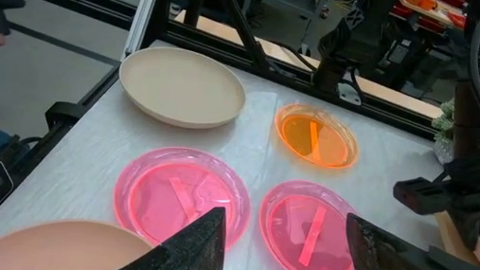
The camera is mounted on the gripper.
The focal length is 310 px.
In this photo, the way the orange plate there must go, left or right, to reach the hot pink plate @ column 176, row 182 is left.
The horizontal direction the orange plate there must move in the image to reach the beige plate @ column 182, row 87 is left.
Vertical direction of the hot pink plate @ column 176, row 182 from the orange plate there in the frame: down
